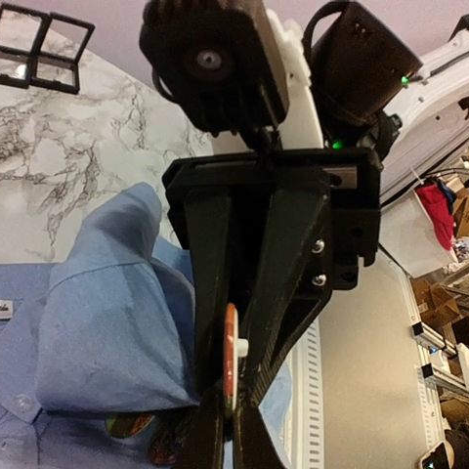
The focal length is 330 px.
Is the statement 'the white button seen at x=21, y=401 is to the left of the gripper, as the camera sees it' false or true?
True.
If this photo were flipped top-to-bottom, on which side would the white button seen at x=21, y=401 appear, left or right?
Left.
